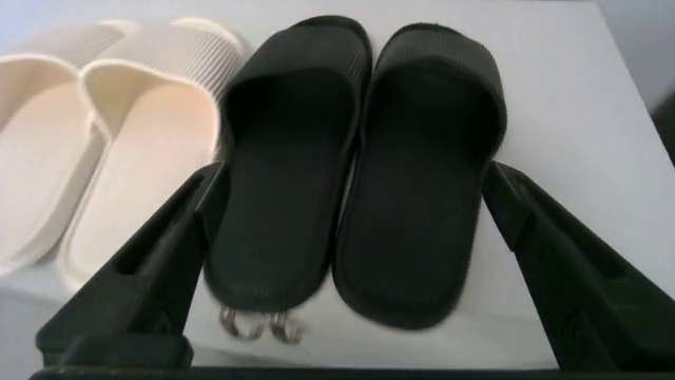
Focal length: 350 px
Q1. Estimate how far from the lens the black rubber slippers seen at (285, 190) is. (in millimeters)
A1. 281 mm

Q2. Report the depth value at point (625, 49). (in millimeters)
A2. 418 mm

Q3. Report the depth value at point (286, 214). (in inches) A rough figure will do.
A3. 11 in

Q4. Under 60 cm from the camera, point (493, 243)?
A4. yes

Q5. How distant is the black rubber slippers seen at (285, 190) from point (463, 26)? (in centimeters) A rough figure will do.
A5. 30 cm

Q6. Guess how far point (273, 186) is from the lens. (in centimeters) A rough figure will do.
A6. 28 cm

